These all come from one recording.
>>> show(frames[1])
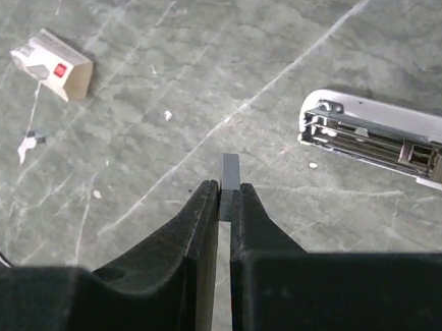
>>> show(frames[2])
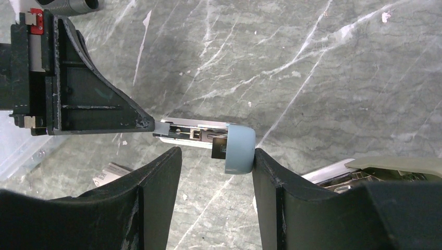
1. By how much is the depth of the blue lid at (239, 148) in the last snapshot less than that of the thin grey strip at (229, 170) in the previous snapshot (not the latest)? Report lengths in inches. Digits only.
1.1
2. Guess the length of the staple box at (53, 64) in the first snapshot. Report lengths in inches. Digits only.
2.0
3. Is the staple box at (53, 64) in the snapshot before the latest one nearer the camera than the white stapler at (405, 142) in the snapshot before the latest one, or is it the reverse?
white stapler
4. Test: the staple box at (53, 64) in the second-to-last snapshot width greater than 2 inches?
Nope
